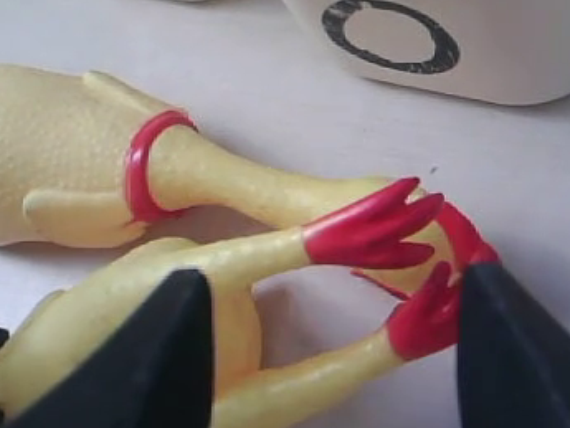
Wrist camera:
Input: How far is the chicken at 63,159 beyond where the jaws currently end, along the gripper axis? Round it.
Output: About 9 inches along the axis.
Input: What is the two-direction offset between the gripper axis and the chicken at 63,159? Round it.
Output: Move 5 inches to the left and 3 inches down.
